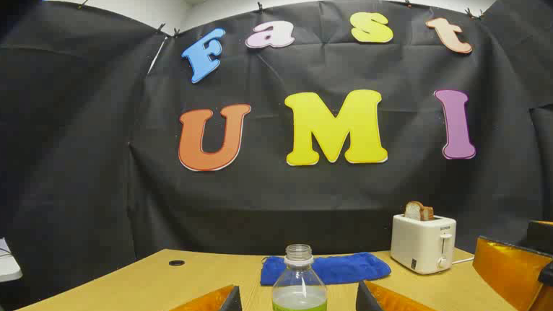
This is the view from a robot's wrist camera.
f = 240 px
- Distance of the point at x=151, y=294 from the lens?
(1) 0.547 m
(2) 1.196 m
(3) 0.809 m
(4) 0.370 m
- 4
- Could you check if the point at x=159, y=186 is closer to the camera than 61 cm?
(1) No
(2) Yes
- 1
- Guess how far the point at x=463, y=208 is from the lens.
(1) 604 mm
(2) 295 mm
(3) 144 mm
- 1
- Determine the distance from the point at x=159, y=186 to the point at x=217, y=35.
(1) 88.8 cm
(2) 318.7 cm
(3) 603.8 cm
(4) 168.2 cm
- 1
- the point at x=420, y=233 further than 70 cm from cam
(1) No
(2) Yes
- 1
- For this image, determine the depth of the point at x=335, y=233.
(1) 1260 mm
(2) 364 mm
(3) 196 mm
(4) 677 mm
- 4
